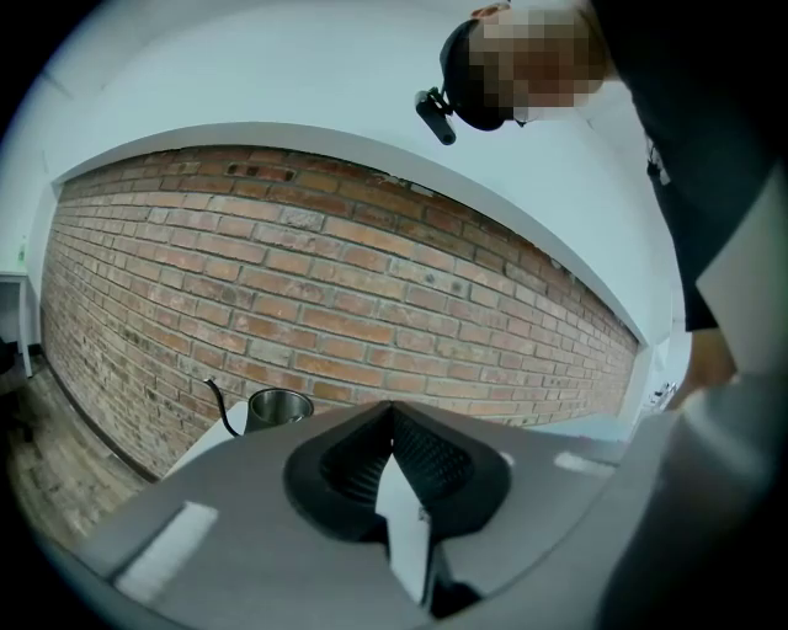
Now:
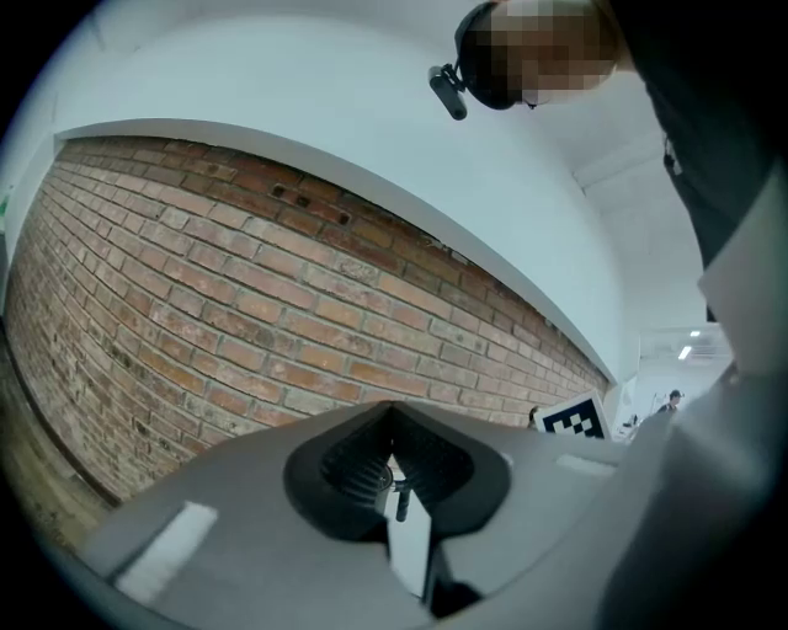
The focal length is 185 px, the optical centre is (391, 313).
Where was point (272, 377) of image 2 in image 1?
[238, 330]
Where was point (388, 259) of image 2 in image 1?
[335, 203]
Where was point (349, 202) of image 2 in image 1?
[294, 160]
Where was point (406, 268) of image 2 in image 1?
[356, 209]
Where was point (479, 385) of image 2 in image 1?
[462, 334]
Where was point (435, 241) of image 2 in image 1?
[388, 177]
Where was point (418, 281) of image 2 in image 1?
[370, 220]
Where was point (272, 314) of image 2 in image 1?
[233, 273]
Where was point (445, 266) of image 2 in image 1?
[403, 201]
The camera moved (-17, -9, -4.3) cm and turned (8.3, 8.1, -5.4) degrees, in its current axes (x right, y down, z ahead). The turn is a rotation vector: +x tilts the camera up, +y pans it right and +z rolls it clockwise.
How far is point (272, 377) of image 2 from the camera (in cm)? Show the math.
Same point in image 1: (238, 330)
Lens distortion: too large to triangulate
Depth ≈ 36.3 cm
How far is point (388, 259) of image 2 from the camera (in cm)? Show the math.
Same point in image 1: (335, 203)
Lens distortion: too large to triangulate
Depth ≈ 47.6 cm
